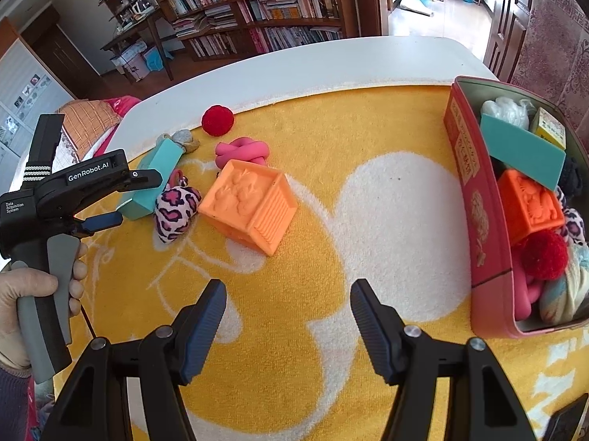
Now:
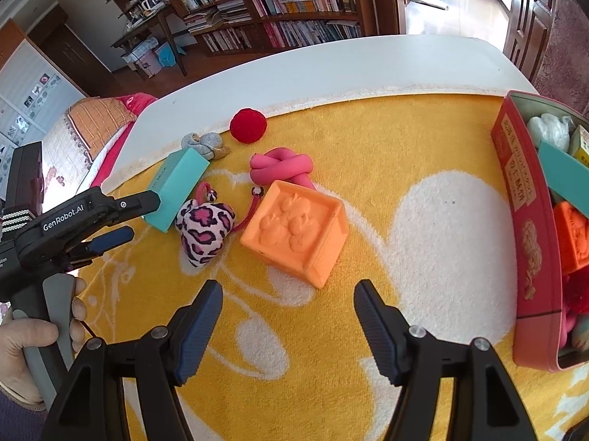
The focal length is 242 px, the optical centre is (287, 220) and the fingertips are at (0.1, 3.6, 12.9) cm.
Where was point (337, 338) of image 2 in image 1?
[285, 301]
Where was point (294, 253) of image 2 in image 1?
[240, 216]
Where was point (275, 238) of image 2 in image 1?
[226, 205]
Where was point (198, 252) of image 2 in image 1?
[167, 229]
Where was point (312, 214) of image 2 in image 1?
[257, 185]
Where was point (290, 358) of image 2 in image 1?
[243, 321]
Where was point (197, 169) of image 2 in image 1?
[172, 158]
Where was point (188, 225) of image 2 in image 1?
[159, 204]
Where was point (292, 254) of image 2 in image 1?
[238, 217]
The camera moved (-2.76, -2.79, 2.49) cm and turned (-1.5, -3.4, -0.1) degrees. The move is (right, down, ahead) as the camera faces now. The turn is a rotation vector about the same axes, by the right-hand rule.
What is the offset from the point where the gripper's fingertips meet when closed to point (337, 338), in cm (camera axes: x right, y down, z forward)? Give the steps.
Same point in image 1: (285, 301)
Lens distortion: too large to triangulate
Depth by eye ≈ 16.3 cm
Right of the camera ≈ 3.7 cm
Down from the camera ≈ 8.8 cm
Offset = (right, down, depth) - fingertips = (3.7, 8.8, 16.3) - (0.1, 3.6, 12.9) = (3.6, 5.2, 3.4) cm
Would the fingertips close on that exact spot? no
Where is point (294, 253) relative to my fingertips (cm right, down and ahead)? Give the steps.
Same point in image 1: (240, 216)
Lens distortion: small
Without the rotation = (240, 216) rotated by (1.5, 3.4, 0.1) degrees = (255, 210)
Parallax in y = 210 - 253 = -43 px
Pixels from centre = 210 - 220 = -10 px
Depth = (focal length × move down - pixels from centre × move ahead) / parallax = (242 × (-2.79) - (-10) × 2.49) / (-43) = (-675.18 - (-24.9)) / (-43) = -650.28 / (-43) = 15.1 cm
Right of the camera = (x - centre x) × depth / focal length = (294 - 287) × 15.1 / 242 = 0.4 cm
Down from the camera = (y - centre y) × depth / focal length = (253 - 220) × 15.1 / 242 = 2.1 cm
Offset = (right, down, depth) - fingertips = (0.4, 2.1, 15.1) - (0.1, 3.6, 12.9) = (0.3, -1.5, 2.2) cm
Would the fingertips close on that exact spot? no
